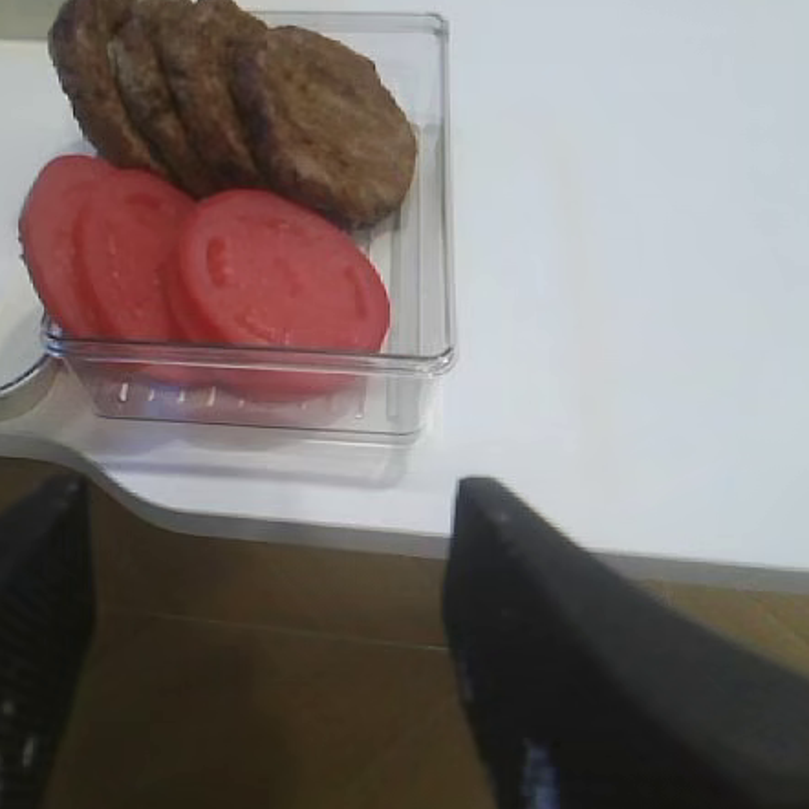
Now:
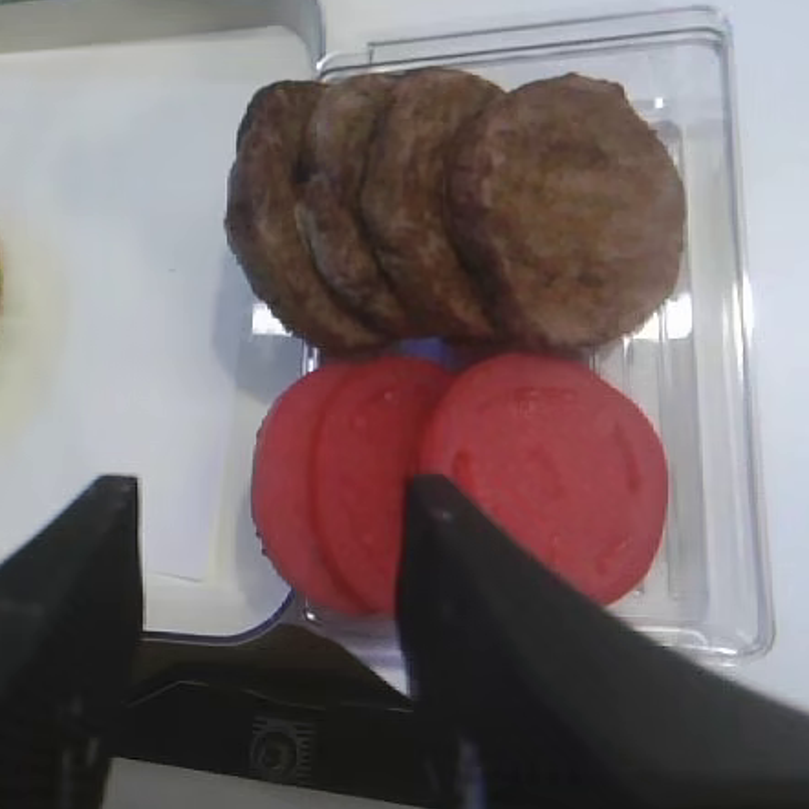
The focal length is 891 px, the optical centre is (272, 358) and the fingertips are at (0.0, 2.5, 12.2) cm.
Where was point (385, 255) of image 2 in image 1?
[175, 78]
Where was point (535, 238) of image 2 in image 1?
[296, 112]
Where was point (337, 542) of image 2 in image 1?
[96, 273]
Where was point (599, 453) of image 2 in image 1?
[334, 279]
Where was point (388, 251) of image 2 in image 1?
[178, 74]
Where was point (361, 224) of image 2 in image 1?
[160, 55]
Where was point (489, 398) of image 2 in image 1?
[246, 214]
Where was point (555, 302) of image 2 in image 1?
[308, 154]
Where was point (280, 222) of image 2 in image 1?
[95, 40]
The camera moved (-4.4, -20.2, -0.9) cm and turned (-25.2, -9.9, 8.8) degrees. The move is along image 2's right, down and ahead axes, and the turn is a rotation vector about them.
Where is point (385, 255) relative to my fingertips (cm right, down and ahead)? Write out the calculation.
Match in image 1: (175, 78)
Lens distortion: small
With the camera's turn undone = (175, 78) rotated by (25.2, 9.9, -8.8) degrees = (236, -442)
Parallax in y = -442 - 255 = -697 px
Pixels from centre = -442 - 358 = -800 px
Depth = (focal length * move down - pixels from centre * move ahead) / parallax = (891 * (-20.2) - (-800) * (-0.9)) / (-697) = (-17998.2 - 720) / (-697) = -18718.2 / (-697) = 26.9 cm
Right of the camera = (x - centre x) * depth / focal length = (385 - 272) * 26.9 / 891 = 3.4 cm
Down from the camera = (y - centre y) * depth / focal length = (255 - 358) * 26.9 / 891 = -3.1 cm
From the fingertips = (right, down, depth) - fingertips = (3.4, -3.1, 26.9) - (0.0, 2.5, 12.2) = (3.4, -5.6, 14.7) cm
Is that point where the fingertips would close? no
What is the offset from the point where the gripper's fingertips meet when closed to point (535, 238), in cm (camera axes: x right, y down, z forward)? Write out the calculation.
Match in image 1: (296, 112)
Lens distortion: small
With the camera's turn undone = (296, 112) rotated by (25.2, 9.9, -8.8) degrees = (397, -432)
Parallax in y = -432 - 238 = -670 px
Pixels from centre = -432 - 358 = -790 px
Depth = (focal length * move down - pixels from centre * move ahead) / parallax = (891 * (-20.2) - (-790) * (-0.9)) / (-670) = (-17998.2 - 711) / (-670) = -18709.2 / (-670) = 27.9 cm
Right of the camera = (x - centre x) * depth / focal length = (535 - 272) * 27.9 / 891 = 8.2 cm
Down from the camera = (y - centre y) * depth / focal length = (238 - 358) * 27.9 / 891 = -3.8 cm
From the fingertips = (right, down, depth) - fingertips = (8.2, -3.8, 27.9) - (0.0, 2.5, 12.2) = (8.2, -6.3, 15.7) cm
Is that point where the fingertips would close? no
